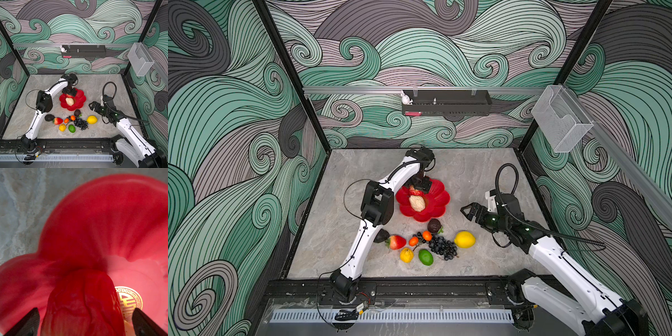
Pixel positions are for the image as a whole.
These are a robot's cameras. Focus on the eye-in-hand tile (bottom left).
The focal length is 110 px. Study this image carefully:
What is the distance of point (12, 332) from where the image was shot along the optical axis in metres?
0.066

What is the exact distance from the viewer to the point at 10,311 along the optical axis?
0.091 metres

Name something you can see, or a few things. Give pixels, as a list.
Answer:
- red flower-shaped fruit bowl (149, 220)

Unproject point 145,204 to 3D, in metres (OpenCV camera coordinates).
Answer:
(0.035, -0.025, 0.060)

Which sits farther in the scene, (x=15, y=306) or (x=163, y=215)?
(x=15, y=306)

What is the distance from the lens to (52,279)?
4.16 inches

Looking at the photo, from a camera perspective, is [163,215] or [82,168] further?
[82,168]

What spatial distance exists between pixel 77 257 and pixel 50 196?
0.196ft

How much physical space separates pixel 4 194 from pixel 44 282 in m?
0.089

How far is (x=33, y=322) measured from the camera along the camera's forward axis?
0.273 feet

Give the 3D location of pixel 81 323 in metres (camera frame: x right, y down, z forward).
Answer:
(-0.001, 0.041, 0.066)

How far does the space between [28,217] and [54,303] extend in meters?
0.082

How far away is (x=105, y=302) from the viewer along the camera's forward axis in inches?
3.01

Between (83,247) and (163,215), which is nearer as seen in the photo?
(163,215)

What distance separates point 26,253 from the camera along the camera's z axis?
124 mm

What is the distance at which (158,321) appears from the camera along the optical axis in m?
0.144

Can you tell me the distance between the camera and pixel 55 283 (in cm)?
11.0

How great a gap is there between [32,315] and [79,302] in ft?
0.133
